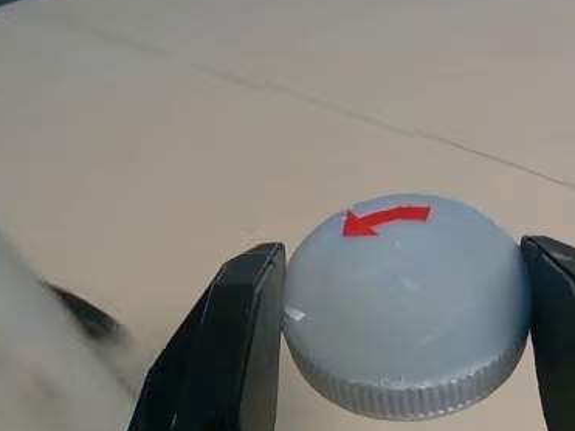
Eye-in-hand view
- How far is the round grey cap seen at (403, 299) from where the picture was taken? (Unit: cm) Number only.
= 11.2
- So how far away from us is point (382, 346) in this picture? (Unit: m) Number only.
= 0.108
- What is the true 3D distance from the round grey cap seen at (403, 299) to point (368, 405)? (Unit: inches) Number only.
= 0.8
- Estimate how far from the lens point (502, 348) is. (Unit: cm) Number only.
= 10.7
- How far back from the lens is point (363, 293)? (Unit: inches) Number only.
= 4.5
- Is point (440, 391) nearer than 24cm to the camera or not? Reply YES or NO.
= YES
